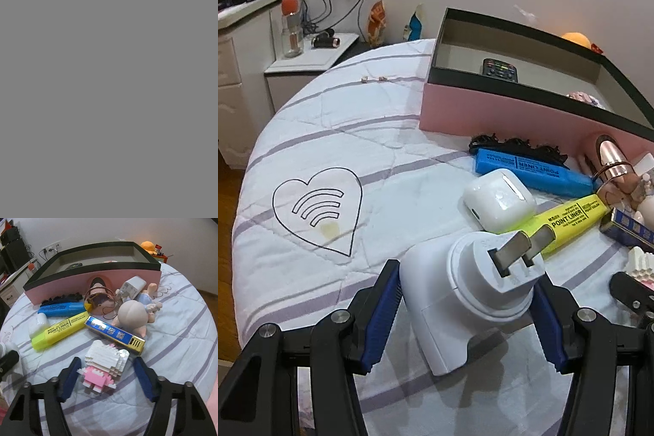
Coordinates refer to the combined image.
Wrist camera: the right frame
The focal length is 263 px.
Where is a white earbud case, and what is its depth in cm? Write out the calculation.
Pixel: (499, 201)
Edges: (481, 176), (517, 224)
Apparent span = √((517 − 481)² + (224 − 176)²) = 60 px
Actual span ≈ 4.0 cm
Distance = focal length × actual span / apparent span = 263 × 4.0 / 60 = 17.5 cm
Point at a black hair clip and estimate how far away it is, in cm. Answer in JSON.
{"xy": [518, 145], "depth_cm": 21.7}
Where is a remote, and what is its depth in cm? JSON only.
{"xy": [501, 69], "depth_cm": 28.7}
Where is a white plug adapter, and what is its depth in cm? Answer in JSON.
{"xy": [462, 301], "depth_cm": 8.0}
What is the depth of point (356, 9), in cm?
88.4
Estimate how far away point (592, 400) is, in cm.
4.1
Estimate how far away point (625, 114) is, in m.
0.31
